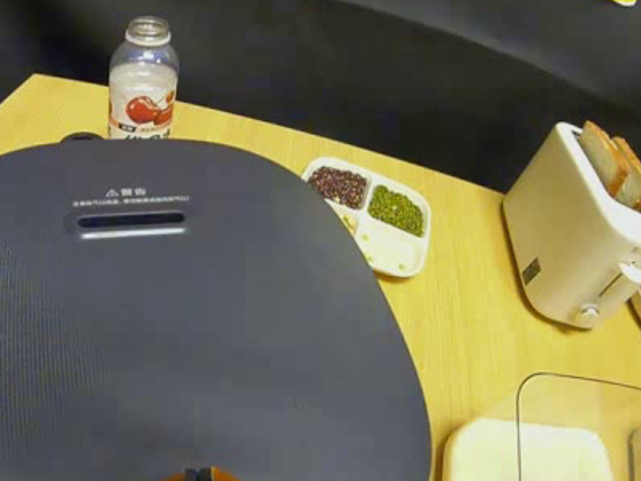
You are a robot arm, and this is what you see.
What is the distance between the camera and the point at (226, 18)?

57.6 cm

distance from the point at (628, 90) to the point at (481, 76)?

26.2 cm

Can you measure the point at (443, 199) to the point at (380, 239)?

15.1 cm

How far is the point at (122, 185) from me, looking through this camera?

20.2 cm

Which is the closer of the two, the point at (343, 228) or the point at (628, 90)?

The point at (343, 228)

